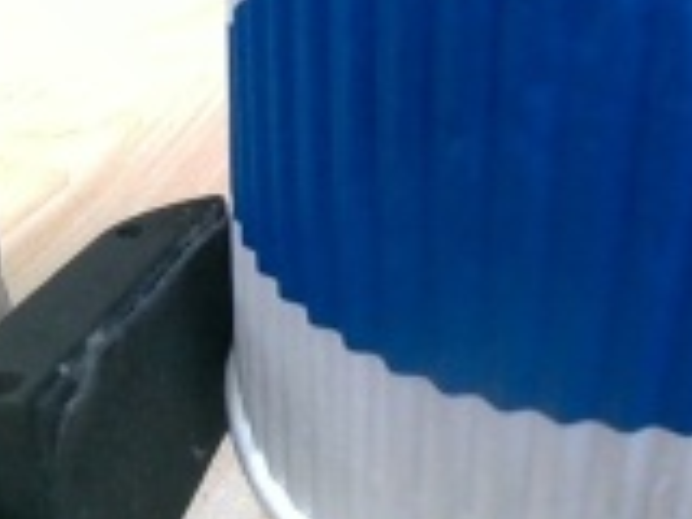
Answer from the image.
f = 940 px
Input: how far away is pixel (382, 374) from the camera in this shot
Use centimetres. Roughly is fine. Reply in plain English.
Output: Somewhere near 7 cm.
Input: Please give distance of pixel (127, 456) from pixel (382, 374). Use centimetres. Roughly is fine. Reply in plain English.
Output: Somewhere around 2 cm.
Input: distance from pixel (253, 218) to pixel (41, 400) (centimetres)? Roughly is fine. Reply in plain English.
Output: Straight line: 2 cm.
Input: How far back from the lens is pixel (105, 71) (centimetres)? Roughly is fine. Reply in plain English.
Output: The depth is 30 cm.
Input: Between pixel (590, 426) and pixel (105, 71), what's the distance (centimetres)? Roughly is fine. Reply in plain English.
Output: approx 26 cm
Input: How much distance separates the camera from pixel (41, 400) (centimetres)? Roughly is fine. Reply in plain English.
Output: About 7 cm.
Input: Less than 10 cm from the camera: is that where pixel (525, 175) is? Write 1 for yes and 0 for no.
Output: 1
